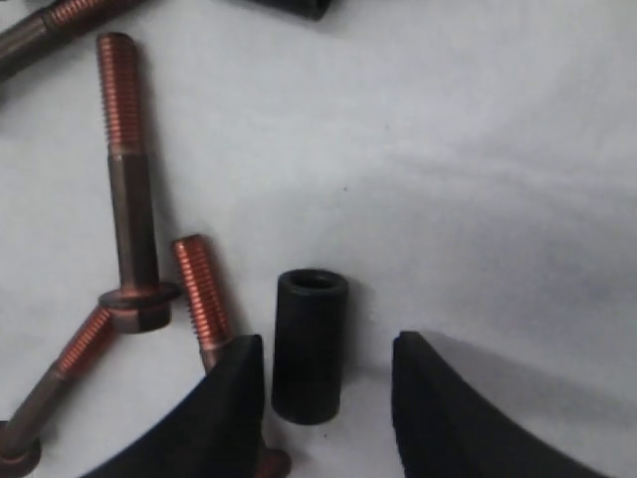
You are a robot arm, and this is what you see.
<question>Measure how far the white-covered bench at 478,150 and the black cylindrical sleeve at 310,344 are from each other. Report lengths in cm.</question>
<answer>approx. 5.7 cm</answer>
